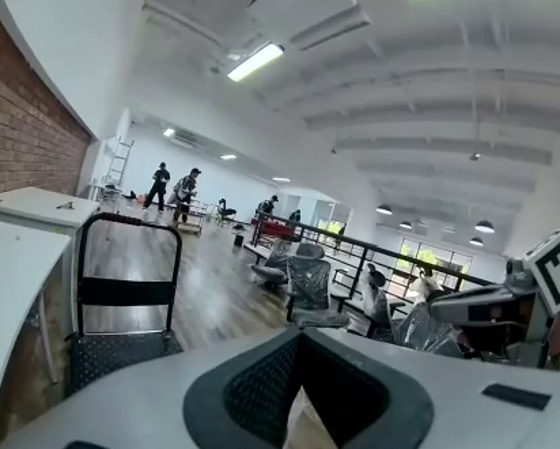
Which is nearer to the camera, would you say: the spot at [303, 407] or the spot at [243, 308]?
the spot at [303, 407]
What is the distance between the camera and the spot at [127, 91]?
2.72 m
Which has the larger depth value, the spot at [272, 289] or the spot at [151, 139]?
the spot at [151, 139]
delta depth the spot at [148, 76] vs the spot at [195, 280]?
0.46 m
